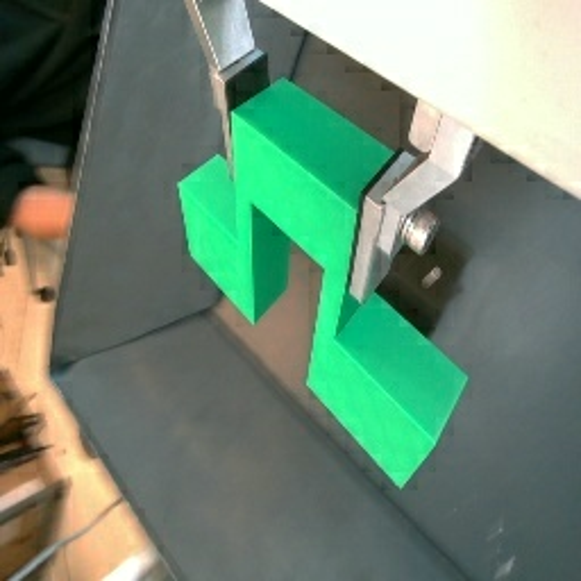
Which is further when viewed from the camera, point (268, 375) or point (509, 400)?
point (268, 375)

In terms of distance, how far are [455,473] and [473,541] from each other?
0.185ft

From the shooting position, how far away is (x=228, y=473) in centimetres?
44.0

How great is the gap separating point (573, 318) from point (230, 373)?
391 millimetres

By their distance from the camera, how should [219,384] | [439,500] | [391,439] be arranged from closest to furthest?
[391,439], [439,500], [219,384]

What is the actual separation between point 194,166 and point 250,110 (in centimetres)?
34.2

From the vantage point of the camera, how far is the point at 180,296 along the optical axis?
514 mm

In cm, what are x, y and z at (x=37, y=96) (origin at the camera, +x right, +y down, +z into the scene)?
(-48.6, -28.7, 69.1)

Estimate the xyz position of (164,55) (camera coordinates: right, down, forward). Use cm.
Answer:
(-14.1, -20.7, 41.3)

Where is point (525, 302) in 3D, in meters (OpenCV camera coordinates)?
(0.236, 0.010, 0.343)

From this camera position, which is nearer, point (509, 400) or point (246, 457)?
point (509, 400)

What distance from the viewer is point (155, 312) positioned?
51.5cm

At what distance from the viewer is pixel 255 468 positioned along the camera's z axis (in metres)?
0.441

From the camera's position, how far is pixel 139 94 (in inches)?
16.53

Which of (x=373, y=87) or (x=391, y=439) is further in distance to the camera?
(x=373, y=87)

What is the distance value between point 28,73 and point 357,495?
796 mm

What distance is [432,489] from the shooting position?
396mm

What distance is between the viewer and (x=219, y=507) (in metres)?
0.423

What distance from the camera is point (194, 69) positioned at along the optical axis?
42.4 centimetres

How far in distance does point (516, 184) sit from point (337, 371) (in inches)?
11.38

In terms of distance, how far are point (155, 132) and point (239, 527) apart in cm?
37.3

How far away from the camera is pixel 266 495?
42.8cm

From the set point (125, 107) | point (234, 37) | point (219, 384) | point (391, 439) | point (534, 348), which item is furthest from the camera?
point (219, 384)
